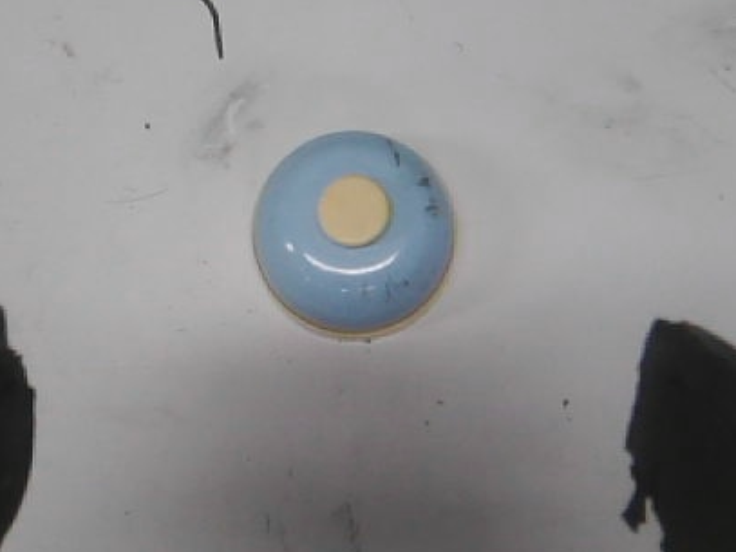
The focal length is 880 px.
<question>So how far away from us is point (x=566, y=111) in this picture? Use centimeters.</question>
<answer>28.6 cm</answer>
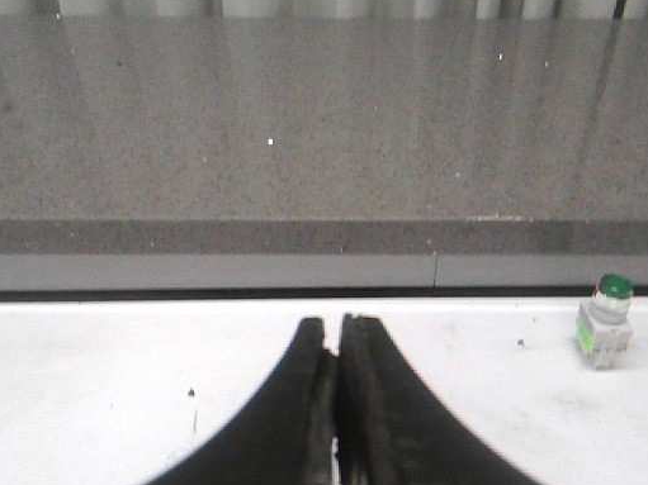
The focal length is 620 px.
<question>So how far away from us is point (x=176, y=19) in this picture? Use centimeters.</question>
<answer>104.5 cm</answer>
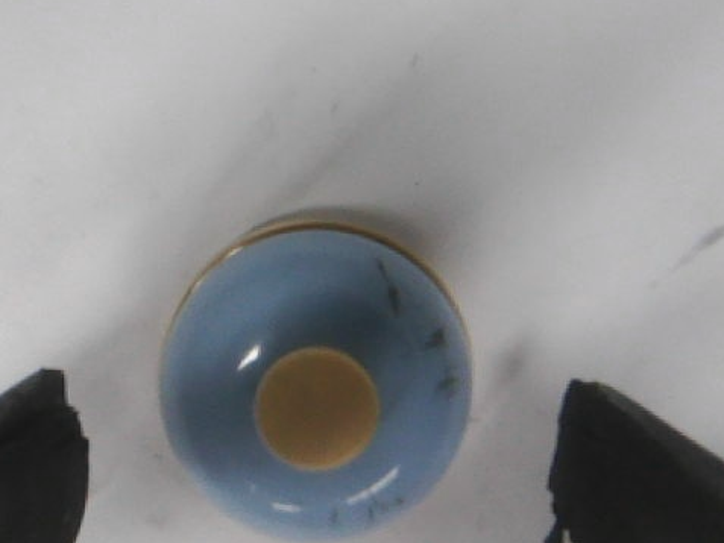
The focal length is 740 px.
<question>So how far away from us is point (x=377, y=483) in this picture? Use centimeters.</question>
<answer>12.9 cm</answer>
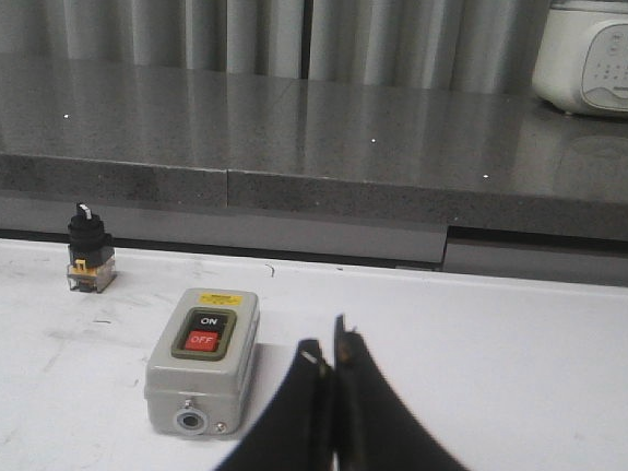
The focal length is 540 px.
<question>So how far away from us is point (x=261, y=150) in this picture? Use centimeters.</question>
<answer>59.0 cm</answer>
